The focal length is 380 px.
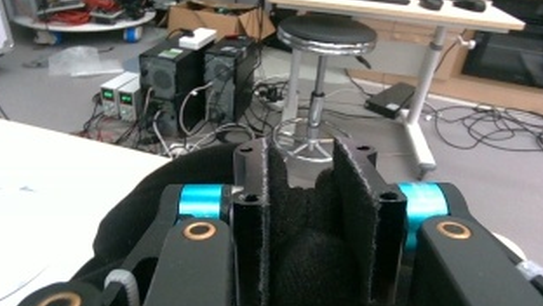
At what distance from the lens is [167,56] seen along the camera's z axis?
148.8 centimetres

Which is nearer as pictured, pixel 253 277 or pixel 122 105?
pixel 253 277

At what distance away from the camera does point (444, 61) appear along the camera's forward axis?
2.232 meters

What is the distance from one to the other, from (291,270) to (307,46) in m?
1.100

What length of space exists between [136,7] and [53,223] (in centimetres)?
286.9

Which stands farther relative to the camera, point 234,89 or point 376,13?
point 234,89

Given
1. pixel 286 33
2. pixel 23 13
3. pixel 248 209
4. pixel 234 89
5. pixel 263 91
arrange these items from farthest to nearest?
pixel 23 13, pixel 263 91, pixel 234 89, pixel 286 33, pixel 248 209

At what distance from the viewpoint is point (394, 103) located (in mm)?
2028

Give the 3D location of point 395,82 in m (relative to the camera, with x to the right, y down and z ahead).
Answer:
(0.771, -0.437, 2.367)

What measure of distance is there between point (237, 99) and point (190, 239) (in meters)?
1.707

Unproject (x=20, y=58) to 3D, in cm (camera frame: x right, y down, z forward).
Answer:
(-156.9, -59.2, 231.3)

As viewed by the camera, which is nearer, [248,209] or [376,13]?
[248,209]

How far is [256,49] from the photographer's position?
1.887 metres

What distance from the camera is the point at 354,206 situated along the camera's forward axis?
0.093m

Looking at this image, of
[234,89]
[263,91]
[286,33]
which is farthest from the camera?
[263,91]

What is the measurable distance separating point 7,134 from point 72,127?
4.621 feet

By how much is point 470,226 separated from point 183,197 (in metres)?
0.058

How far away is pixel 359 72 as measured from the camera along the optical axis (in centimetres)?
243.0

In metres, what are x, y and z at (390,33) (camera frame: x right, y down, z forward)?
(0.539, -0.540, 1.726)

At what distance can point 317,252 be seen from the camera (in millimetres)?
91

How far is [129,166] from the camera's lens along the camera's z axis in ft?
1.233

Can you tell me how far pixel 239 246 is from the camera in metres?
0.081

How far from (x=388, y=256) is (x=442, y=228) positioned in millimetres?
16
